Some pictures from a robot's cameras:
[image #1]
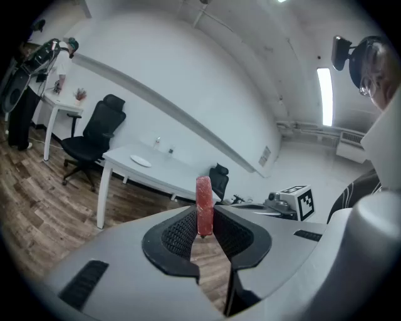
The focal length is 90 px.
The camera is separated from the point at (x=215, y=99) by 1.5 meters.
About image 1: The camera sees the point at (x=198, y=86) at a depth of 1.3 meters.
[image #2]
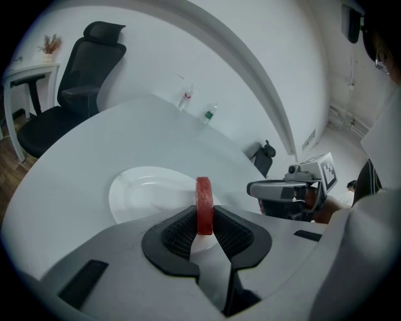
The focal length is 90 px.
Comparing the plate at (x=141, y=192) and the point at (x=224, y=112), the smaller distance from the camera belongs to the plate at (x=141, y=192).
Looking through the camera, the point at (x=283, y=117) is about 1.0 meters away.
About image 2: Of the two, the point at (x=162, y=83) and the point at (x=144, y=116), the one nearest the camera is the point at (x=144, y=116).
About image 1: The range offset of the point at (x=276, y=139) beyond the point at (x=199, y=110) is 1.2 meters.
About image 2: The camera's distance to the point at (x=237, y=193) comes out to 0.3 meters.
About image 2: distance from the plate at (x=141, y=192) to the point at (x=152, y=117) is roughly 0.3 meters
